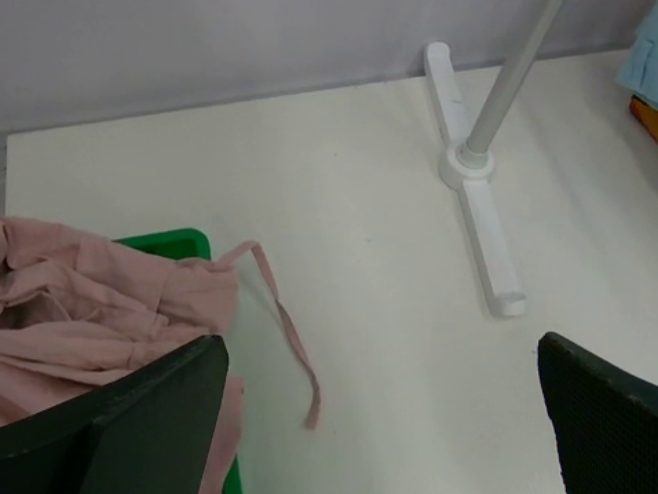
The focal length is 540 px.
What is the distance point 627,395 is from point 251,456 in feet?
1.307

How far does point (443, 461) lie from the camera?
43.9 cm

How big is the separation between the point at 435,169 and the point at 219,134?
0.807 ft

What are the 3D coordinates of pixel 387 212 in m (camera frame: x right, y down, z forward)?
(0.063, -0.036, 0.571)

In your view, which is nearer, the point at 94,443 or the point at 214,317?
the point at 94,443

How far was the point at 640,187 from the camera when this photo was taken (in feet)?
1.944

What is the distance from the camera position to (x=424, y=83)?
67.2 centimetres

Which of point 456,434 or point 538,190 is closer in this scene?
point 456,434

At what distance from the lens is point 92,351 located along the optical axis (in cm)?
35.8

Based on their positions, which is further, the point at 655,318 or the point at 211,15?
the point at 211,15

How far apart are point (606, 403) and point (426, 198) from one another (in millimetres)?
493

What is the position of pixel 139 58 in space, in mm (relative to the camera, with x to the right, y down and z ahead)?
(-199, -199, 596)

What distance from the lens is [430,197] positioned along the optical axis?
1.911ft

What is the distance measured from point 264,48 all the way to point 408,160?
203 millimetres

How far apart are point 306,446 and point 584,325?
0.290 meters

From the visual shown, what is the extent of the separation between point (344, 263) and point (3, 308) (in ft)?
0.940

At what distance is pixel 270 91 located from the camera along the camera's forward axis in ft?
2.208

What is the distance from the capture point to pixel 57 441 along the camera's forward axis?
0.079 m

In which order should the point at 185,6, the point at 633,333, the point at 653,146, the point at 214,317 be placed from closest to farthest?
the point at 214,317
the point at 633,333
the point at 185,6
the point at 653,146

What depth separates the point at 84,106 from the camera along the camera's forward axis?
629 millimetres

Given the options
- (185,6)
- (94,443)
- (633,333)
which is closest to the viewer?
(94,443)

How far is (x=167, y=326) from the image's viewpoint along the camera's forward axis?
0.403m

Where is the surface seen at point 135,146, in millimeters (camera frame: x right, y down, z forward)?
(-210, -109, 613)
